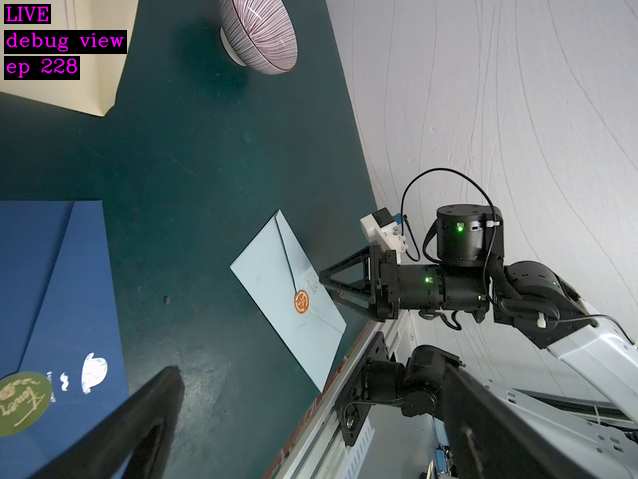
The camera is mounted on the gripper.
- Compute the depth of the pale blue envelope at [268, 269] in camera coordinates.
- 13.0 in
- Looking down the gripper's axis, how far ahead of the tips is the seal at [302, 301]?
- 9.0 in
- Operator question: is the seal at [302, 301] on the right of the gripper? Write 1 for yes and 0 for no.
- 0
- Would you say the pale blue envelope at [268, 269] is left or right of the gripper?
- left
